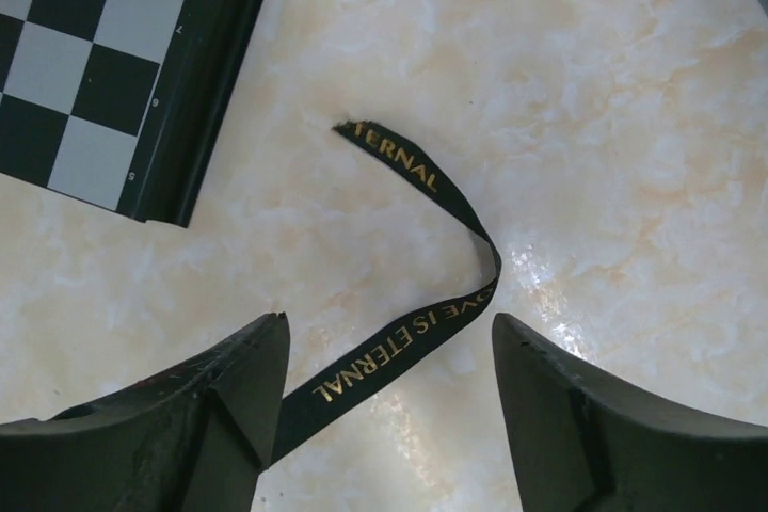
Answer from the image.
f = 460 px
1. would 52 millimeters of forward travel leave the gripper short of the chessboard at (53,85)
yes
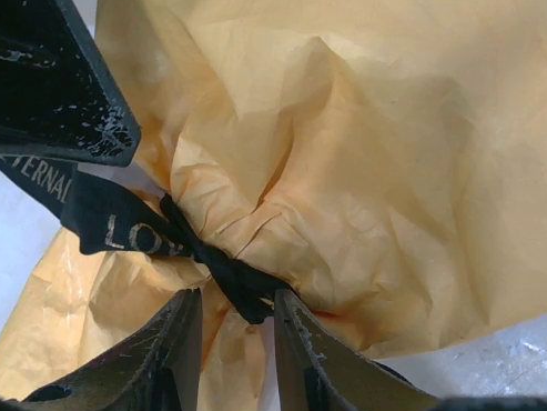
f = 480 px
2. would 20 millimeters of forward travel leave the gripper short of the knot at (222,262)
no
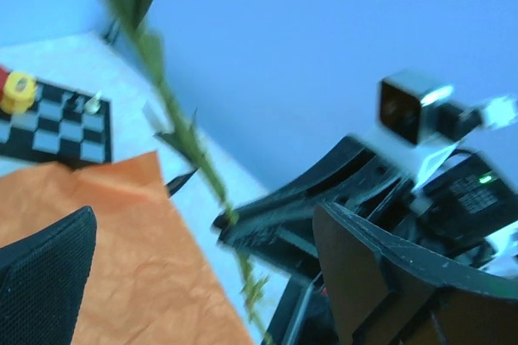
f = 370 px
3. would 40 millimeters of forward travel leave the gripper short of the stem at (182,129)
yes
